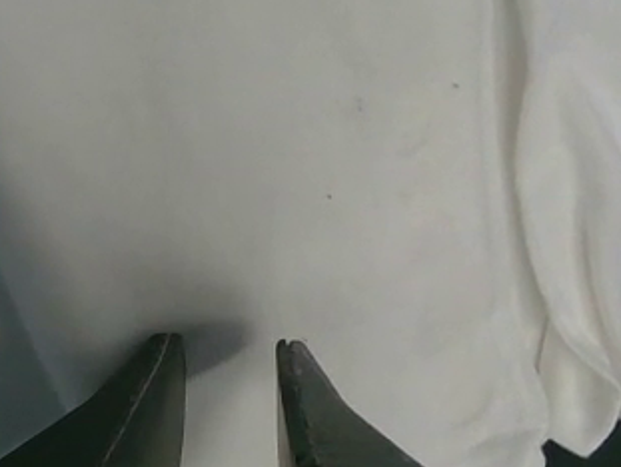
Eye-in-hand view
Question: Where along the depth axis is point 64,22, counting from the camera?
a. 11.3 cm
b. 17.5 cm
Answer: a

Question: The white cloth at 278,36 — depth?
a. 6.4 cm
b. 13.6 cm
Answer: b

Question: I'd like to know the distance between point 436,238 and the white cloth at 278,36.
a. 7.0 cm
b. 11.1 cm
Answer: a

Question: Check if point 584,78 is closer to camera than point 28,358.
a. No
b. Yes
Answer: a

Question: Depth-wise, point 436,238 or point 260,8: which comes first?
a. point 436,238
b. point 260,8
Answer: b

Question: Work out whether point 10,134 or point 582,242 is the more distant one.
a. point 582,242
b. point 10,134
Answer: a

